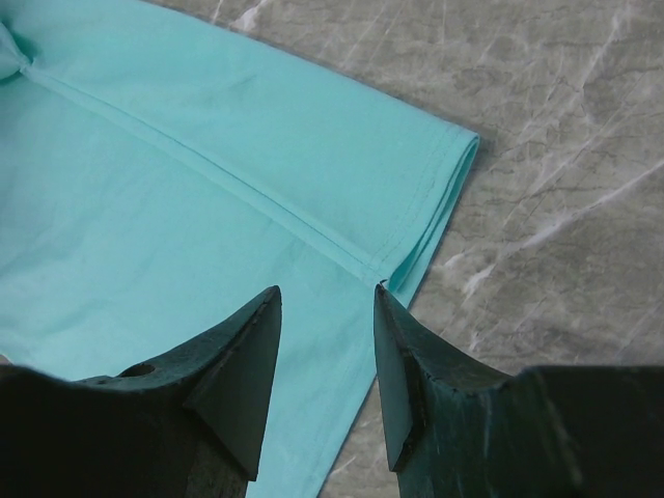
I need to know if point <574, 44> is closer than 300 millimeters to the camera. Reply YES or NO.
YES.

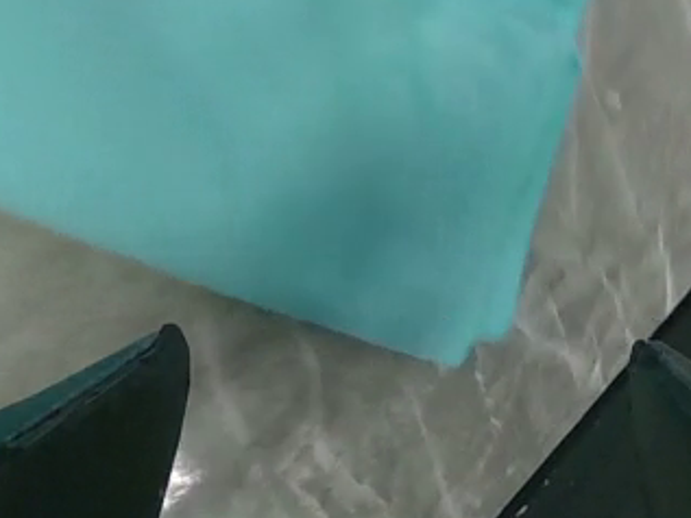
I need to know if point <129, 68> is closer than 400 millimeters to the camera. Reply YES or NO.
YES.

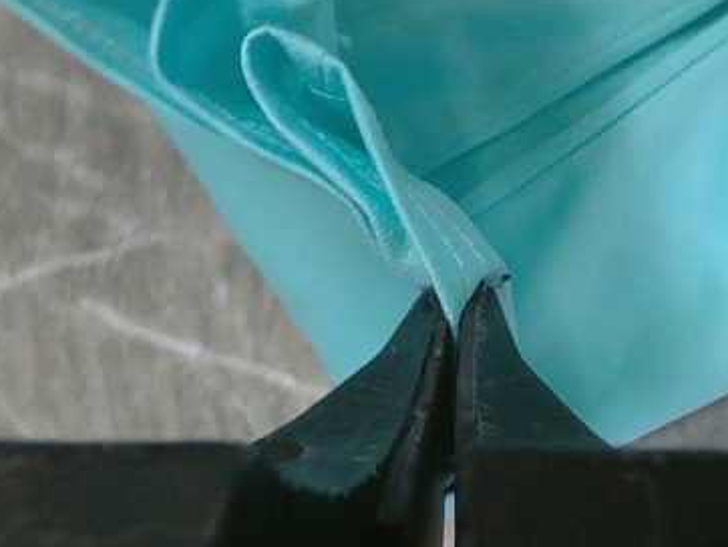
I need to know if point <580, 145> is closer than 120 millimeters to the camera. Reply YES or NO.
NO.

